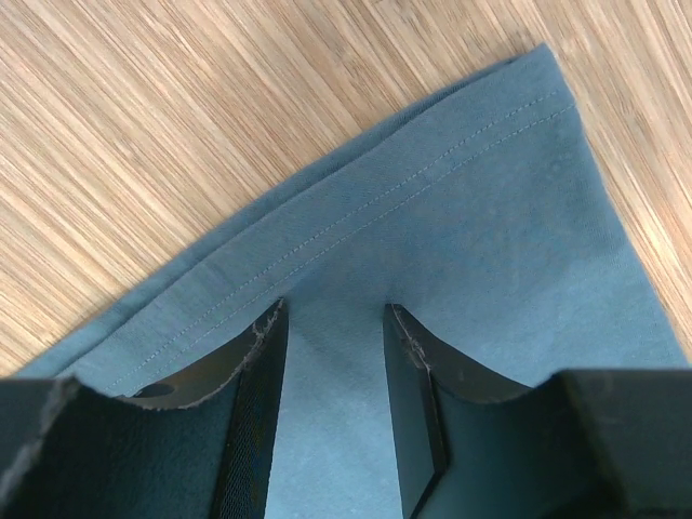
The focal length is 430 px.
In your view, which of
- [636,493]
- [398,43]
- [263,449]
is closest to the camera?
[636,493]

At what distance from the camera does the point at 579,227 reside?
143 millimetres

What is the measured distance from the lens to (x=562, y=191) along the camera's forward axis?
0.14 m

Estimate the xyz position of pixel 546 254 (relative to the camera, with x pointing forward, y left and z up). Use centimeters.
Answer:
(14.6, -6.9, 0.3)

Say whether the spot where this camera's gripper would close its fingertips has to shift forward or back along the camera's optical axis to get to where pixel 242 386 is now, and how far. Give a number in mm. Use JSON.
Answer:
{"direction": "back", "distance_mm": 69}

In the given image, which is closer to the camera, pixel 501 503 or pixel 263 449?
pixel 501 503

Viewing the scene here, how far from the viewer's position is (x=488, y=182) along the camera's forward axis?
0.449 feet

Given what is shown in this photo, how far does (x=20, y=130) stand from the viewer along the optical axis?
12.9 centimetres

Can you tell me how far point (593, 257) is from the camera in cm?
14.8

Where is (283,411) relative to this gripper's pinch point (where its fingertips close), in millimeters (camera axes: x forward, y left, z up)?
(15, 21, -40)

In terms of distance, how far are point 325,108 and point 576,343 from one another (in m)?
0.12

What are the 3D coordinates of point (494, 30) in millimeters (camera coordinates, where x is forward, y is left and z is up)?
(125, -44, 69)

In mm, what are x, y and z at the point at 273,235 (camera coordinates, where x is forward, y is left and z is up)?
(141, 24, 9)

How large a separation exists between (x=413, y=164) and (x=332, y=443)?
0.11m

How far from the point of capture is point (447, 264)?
0.479 ft

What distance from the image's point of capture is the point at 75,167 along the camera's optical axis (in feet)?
0.44

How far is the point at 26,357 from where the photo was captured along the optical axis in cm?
15.5

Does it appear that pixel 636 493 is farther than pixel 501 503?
No

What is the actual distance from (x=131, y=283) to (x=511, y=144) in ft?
0.44

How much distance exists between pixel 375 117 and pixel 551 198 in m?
0.06

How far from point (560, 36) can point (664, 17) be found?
31 mm

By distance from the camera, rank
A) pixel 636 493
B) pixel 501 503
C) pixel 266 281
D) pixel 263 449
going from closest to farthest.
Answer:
pixel 636 493
pixel 501 503
pixel 263 449
pixel 266 281

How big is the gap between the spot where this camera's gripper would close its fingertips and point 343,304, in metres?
0.004

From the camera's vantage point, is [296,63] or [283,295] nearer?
[296,63]

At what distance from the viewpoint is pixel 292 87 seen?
0.13m

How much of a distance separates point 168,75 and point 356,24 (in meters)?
0.06

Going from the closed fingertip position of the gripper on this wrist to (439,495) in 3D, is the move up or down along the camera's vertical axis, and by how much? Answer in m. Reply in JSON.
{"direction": "down", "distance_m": 0.024}
